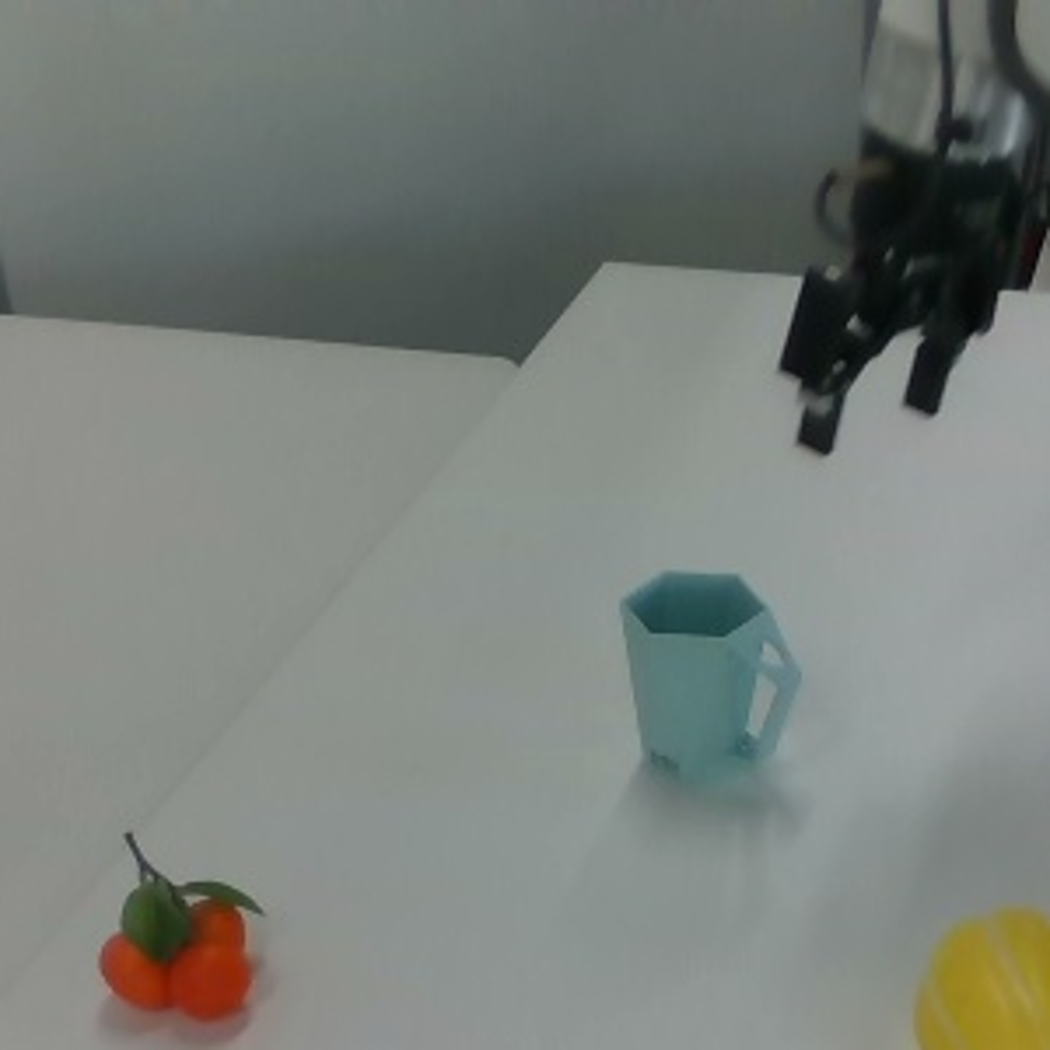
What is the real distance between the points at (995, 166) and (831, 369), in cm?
12.5
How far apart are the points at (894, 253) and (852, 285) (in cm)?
3.1
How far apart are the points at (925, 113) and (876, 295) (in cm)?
9.6
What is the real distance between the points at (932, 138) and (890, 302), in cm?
9.3
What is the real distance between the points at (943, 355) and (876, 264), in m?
0.11
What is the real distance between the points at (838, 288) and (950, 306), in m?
0.09
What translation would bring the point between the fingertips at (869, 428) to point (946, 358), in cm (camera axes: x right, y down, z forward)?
4.2, -3.8, -0.2
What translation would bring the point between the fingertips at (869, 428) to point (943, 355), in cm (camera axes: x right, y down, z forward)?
4.0, -4.0, 0.0
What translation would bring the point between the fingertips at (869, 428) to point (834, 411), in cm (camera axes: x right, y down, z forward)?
-2.8, 0.1, -5.0
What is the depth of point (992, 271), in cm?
114.7
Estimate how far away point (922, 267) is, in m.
1.10
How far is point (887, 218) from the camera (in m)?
1.07
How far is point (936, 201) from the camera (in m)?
1.05
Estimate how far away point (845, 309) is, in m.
1.07
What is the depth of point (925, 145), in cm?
104.5
